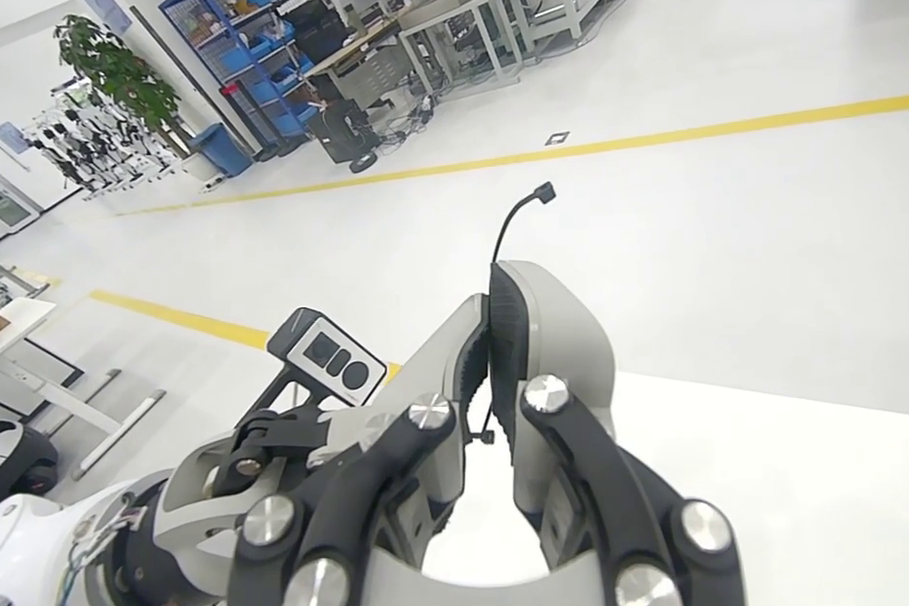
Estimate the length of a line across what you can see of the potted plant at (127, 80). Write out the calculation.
Actual size ≈ 51.9 cm
Edge pixels: (112, 100), (144, 60)
Size in the image = √((144 - 112)² + (100 - 60)²) = 51 px
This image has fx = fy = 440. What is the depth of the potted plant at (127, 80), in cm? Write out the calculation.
Distance = focal length · actual size / size in the image = 440 · 51.9 / 51 = 447.8 cm
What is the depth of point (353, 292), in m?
2.23
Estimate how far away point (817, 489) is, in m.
0.35
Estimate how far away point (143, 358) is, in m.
2.65
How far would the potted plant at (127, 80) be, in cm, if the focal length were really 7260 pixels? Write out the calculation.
Distance = focal length · actual size / size in the image = 7260 · 51.9 / 51 = 7388.1 cm
